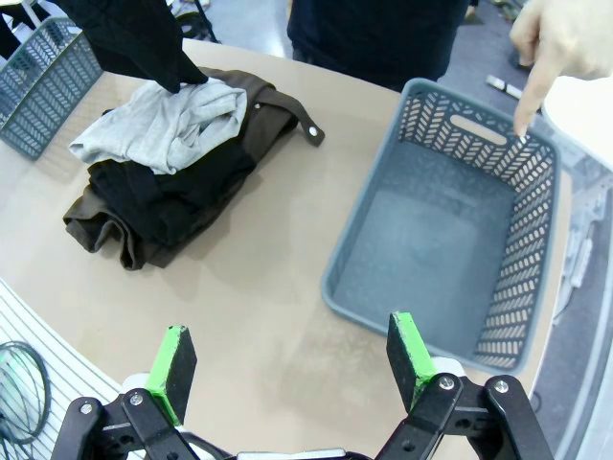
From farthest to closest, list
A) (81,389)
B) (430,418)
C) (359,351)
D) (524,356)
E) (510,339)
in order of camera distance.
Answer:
(81,389) > (359,351) > (510,339) > (524,356) > (430,418)

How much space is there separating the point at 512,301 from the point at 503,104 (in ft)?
5.535

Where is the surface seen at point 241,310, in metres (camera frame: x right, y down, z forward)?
(-0.083, 0.095, 0.435)

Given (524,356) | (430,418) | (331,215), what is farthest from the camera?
(331,215)

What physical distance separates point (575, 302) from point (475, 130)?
1318mm

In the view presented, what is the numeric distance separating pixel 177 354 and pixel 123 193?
0.318 m

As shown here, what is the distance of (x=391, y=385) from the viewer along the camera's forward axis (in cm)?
39.6

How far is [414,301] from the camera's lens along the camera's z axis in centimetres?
42.6

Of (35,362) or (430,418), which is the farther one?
(35,362)

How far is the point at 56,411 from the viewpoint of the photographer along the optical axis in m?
0.516

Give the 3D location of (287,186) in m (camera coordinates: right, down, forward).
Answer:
(-0.026, -0.071, 0.489)

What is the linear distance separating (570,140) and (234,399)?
74.0 centimetres

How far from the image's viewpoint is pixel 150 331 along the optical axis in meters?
0.430

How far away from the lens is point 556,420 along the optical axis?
3.554 feet

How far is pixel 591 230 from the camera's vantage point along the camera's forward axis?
4.414 ft

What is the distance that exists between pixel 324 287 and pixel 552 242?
0.258m

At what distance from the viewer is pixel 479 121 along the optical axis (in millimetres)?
400

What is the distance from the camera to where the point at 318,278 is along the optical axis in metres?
0.444

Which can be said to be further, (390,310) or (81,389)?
(81,389)

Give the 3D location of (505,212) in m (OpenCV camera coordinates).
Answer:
(0.295, -0.037, 0.458)

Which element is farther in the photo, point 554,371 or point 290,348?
point 554,371

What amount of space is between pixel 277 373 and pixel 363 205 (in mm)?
228

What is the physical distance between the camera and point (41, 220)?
49.6 cm
